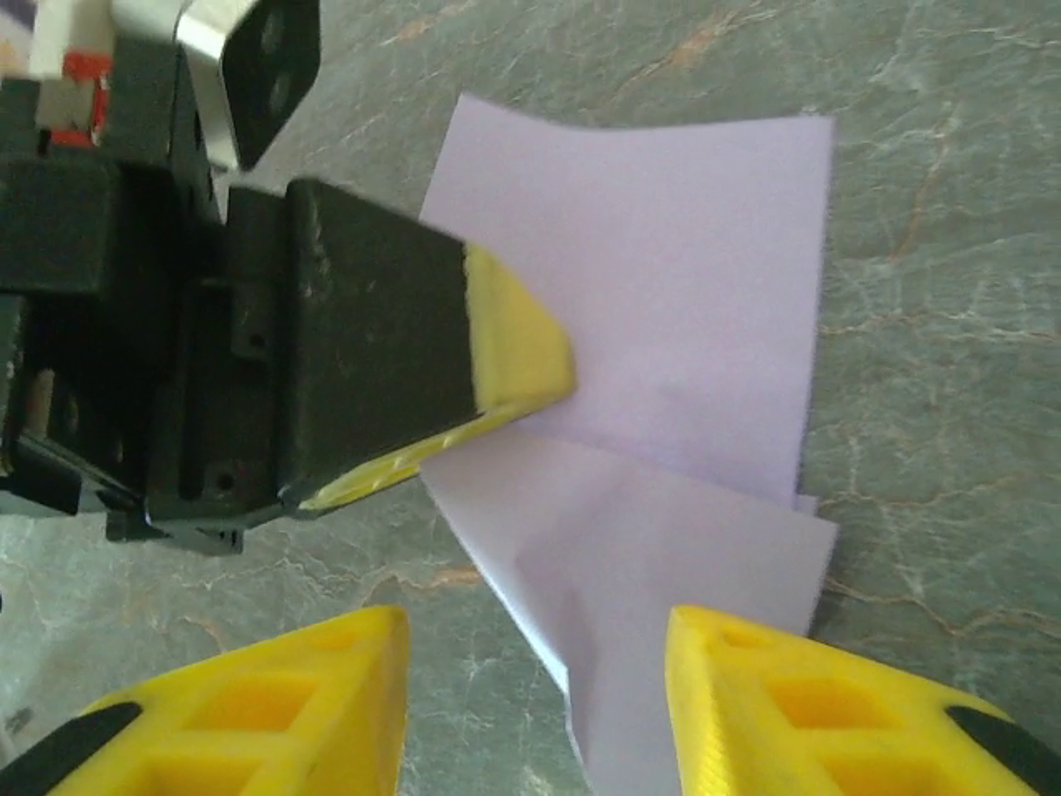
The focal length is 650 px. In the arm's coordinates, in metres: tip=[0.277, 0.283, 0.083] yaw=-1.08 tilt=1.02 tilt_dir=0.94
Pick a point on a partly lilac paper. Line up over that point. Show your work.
Partly lilac paper: pixel (668, 244)
Spot straight below the gripper: (715, 650)
Offset right in the image ≈ 0.000 m
Offset up in the image ≈ 0.108 m
Image right, in the arm's axes = (cos(yaw), sin(yaw)) = (cos(-1.08), sin(-1.08)) = (0.471, -0.882)
Image up, in the arm's axes = (-sin(yaw), cos(yaw)) = (0.882, 0.471)
Move = offset right × image right + offset up × image up = 0.000 × (0.471, -0.882) + 0.108 × (0.882, 0.471) = (0.095, 0.051) m
Goal = tip + move = (0.277, 0.283) + (0.095, 0.051) = (0.372, 0.334) m
Distance to move = √(0.095² + 0.051²) = 0.108 m
Lined up before the move (within 0.02 m)? 0.108 ≥ 0.02, so no
